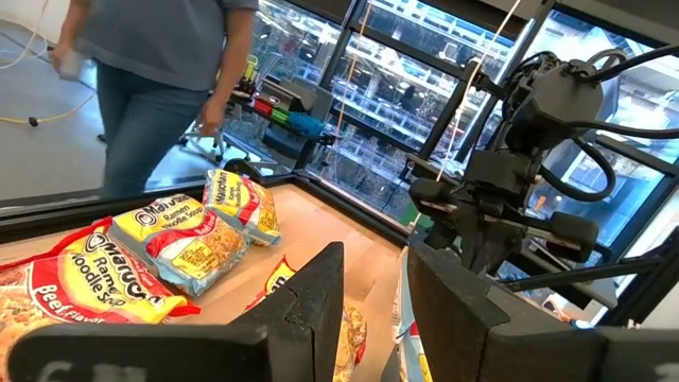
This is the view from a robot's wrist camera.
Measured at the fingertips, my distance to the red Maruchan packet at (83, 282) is 0.243 metres.
